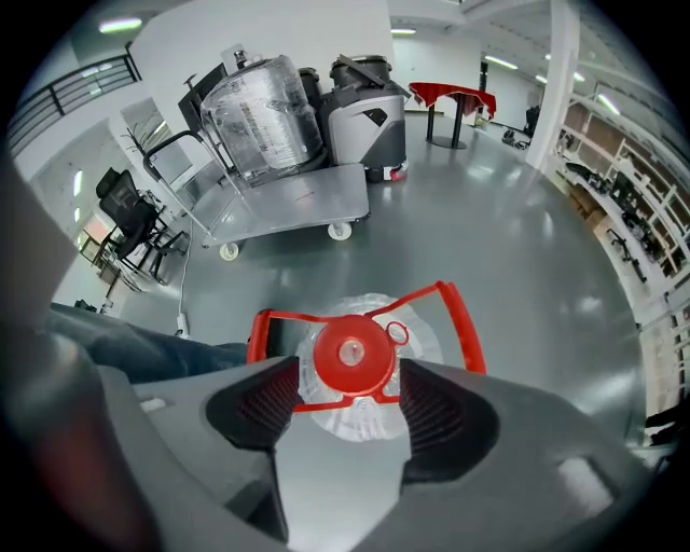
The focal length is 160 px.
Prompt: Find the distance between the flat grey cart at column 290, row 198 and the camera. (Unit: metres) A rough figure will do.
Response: Approximately 0.90 m.

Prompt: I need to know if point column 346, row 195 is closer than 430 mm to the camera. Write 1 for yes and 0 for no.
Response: 0

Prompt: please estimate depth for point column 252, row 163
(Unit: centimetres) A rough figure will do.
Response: Approximately 103 cm.

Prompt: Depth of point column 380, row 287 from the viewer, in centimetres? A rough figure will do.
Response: Approximately 71 cm.

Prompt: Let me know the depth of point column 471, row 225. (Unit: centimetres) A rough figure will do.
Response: Approximately 80 cm.

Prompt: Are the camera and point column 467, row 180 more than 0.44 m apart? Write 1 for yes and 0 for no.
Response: 1

